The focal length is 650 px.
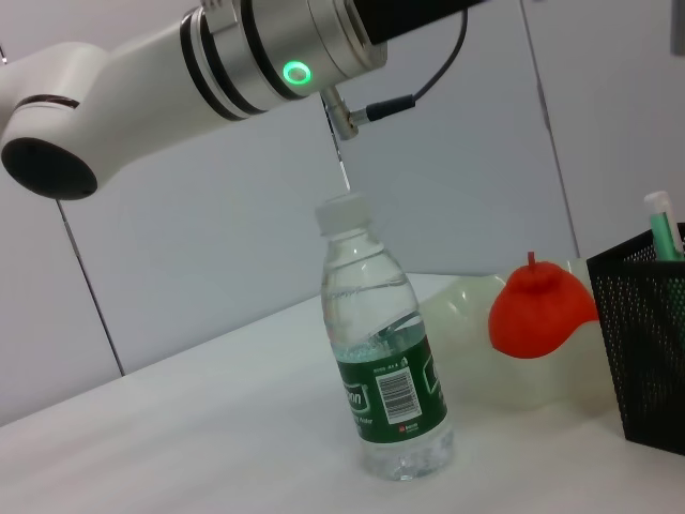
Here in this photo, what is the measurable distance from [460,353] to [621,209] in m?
0.227

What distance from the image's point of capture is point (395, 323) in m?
0.383

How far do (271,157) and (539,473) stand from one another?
0.677m

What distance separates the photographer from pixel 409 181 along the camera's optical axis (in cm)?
88.3

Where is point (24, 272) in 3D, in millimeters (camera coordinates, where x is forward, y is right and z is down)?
(795, -395, 17)

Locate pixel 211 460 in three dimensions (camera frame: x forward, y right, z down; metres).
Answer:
(0.510, -0.108, 0.158)

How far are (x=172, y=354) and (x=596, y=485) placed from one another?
2.153ft

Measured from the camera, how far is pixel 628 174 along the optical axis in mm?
609

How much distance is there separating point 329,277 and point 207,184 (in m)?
0.555

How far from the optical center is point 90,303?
83.2 centimetres

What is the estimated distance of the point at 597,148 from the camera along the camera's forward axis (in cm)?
62.7

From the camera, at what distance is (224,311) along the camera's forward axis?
36.10 inches

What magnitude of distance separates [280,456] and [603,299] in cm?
26.0

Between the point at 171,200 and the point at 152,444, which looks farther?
the point at 171,200

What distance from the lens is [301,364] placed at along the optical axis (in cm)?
67.9

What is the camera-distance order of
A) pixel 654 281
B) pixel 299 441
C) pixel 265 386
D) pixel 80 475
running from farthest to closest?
pixel 265 386 → pixel 80 475 → pixel 299 441 → pixel 654 281

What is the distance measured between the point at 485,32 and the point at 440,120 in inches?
5.05

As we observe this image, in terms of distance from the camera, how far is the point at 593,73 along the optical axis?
0.604 metres

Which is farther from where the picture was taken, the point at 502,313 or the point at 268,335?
the point at 268,335

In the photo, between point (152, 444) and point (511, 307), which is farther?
point (152, 444)

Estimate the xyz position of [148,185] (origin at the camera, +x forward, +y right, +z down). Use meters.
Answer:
(0.865, -0.268, -0.096)

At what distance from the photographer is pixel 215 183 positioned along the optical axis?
908mm

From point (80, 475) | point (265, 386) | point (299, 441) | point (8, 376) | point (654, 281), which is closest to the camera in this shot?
point (654, 281)
